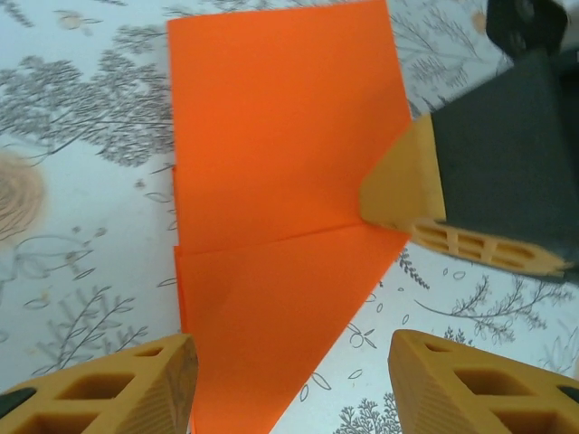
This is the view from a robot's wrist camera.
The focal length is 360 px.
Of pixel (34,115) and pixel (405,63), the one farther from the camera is pixel (405,63).
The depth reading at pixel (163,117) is 0.169 m.
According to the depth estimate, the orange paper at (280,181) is 0.149 m from the camera.
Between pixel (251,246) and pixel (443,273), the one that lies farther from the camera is pixel (443,273).
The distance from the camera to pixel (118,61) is 0.170 m.
